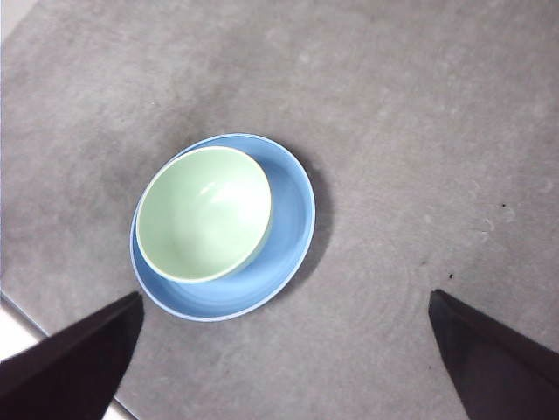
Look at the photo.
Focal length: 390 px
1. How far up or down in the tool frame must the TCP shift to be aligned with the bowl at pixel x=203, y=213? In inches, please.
For the arm to point straight at the bowl at pixel x=203, y=213, its up/down shift in the tool frame is 3.3 inches down.
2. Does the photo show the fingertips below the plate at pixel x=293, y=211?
Yes.
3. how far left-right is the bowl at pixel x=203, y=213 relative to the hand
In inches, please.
Should be 3.5 inches left.
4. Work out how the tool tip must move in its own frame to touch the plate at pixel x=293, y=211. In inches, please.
You'd move 0.2 inches right, 3.0 inches down and 10.6 inches forward.
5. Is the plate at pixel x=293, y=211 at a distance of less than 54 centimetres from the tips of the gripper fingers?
Yes.
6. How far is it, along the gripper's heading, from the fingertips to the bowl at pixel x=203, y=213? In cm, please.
Still 28.7 centimetres.
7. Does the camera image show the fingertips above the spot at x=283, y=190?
No.
